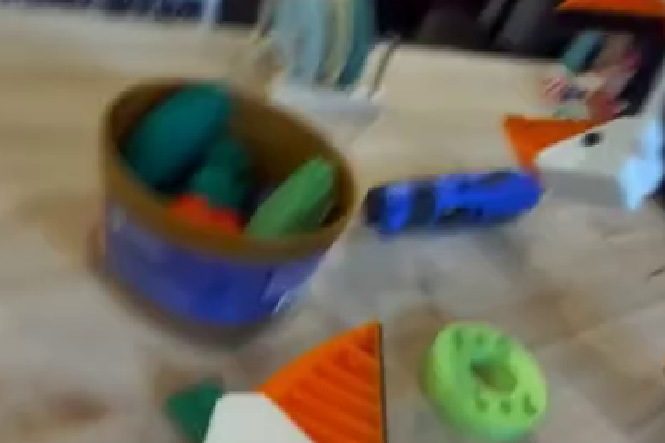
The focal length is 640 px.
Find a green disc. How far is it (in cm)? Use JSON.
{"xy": [484, 377], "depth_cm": 44.2}
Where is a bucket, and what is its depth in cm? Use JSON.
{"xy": [217, 279], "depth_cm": 31.6}
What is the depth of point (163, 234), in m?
0.297
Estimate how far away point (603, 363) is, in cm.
52.3
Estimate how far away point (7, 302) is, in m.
0.333
